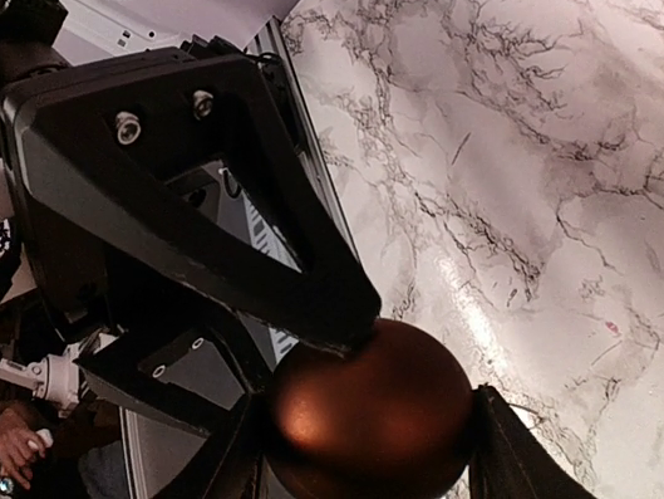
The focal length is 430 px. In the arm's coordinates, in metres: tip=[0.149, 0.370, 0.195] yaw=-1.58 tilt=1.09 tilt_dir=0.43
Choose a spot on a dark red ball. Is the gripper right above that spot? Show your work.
Dark red ball: pixel (372, 424)
Going straight down, the gripper lands at: (368, 413)
Gap right in the image ≈ 0.015 m
Gap up in the image ≈ -0.002 m
Image right, in the arm's axes = (cos(yaw), sin(yaw)) = (cos(-1.58), sin(-1.58)) = (-0.009, -1.000)
Image up, in the arm's axes = (-sin(yaw), cos(yaw)) = (1.000, -0.009)
Move = gap right × image right + gap up × image up = 0.015 × (-0.009, -1.000) + (-0.002) × (1.000, -0.009) = (-0.002, -0.015) m
New position = tip + move = (0.149, 0.370) + (-0.002, -0.015) = (0.147, 0.355) m
Length of the move = √((-0.002)² + (-0.015)²) = 0.015 m
Lined up (within 0.02 m)? 0.015 < 0.02, so yes
